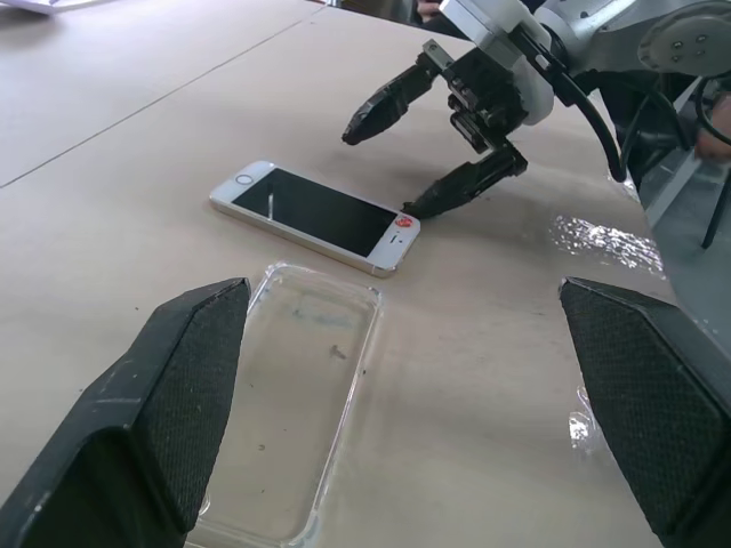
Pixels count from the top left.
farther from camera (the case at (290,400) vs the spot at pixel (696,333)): The case at (290,400)
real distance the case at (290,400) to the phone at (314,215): 12 centimeters
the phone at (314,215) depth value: 26 centimeters
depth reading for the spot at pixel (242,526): 14 centimeters
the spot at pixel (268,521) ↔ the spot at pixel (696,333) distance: 13 centimeters
